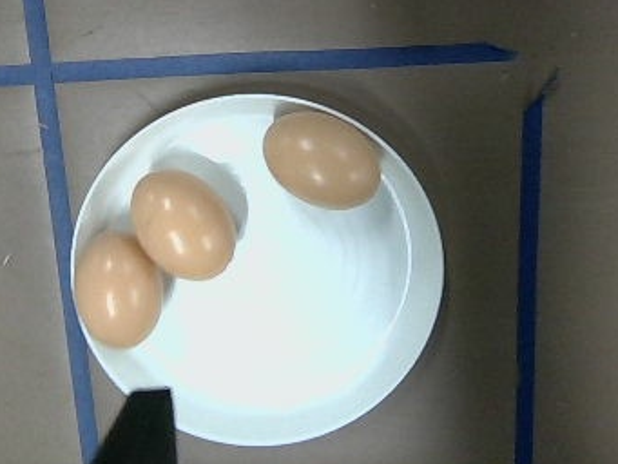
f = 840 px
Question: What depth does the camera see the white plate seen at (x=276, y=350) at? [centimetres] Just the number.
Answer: 43.9

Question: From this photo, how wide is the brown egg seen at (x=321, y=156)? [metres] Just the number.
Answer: 0.056

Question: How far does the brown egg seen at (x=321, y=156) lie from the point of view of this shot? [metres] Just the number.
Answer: 0.383

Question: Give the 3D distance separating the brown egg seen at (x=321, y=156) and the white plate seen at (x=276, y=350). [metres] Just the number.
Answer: 0.120

